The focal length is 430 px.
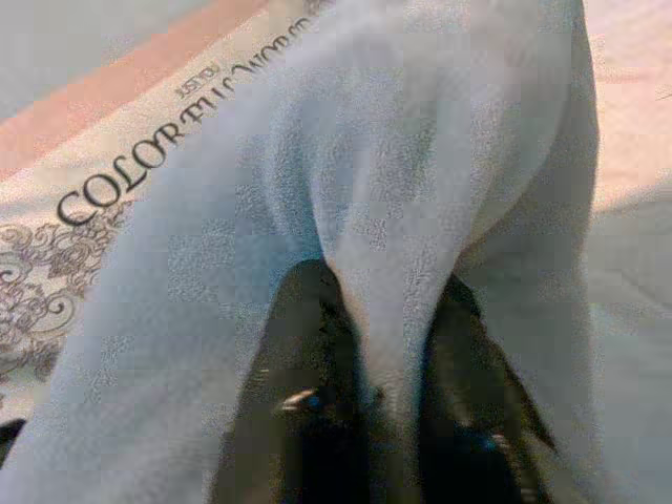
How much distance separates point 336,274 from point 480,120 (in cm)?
4.1

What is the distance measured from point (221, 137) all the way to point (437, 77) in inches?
2.22

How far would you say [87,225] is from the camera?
61.2 cm

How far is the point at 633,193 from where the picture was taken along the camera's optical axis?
1.119 feet

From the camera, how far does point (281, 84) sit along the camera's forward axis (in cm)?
11.2

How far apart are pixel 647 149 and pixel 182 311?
0.418 metres

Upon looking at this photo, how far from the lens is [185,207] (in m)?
0.105

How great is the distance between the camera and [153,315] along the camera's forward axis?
93mm

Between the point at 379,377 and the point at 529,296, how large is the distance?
6.5cm

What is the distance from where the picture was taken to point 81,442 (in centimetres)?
8.1

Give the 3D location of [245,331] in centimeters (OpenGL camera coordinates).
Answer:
(-1.9, -1.7, -9.1)

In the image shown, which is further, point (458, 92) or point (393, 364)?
point (458, 92)

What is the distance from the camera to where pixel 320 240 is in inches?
3.52

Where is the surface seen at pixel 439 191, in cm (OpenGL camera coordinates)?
(1.9, 1.1, -7.7)

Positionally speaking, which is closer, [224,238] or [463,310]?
[463,310]

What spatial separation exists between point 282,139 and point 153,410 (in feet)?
0.214

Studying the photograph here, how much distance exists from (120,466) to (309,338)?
0.045 metres

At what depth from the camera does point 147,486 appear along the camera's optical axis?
72mm

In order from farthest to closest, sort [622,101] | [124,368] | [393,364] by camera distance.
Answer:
[622,101] > [124,368] > [393,364]

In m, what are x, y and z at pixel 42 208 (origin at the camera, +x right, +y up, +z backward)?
(-0.416, 0.061, -0.607)

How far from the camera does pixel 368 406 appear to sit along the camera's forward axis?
62mm

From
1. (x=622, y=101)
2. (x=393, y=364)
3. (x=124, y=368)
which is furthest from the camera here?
(x=622, y=101)

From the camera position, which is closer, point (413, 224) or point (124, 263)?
point (413, 224)
